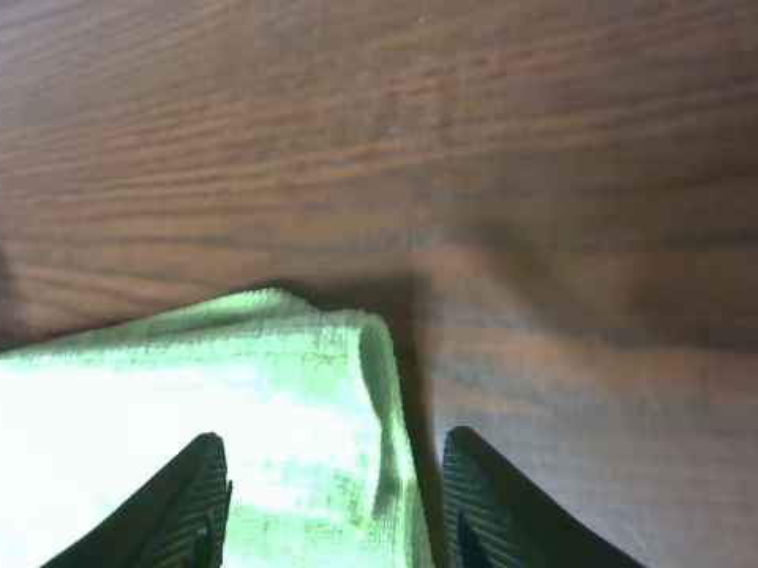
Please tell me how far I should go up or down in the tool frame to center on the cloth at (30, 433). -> Down: 85 mm
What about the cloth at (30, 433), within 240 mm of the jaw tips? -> Yes
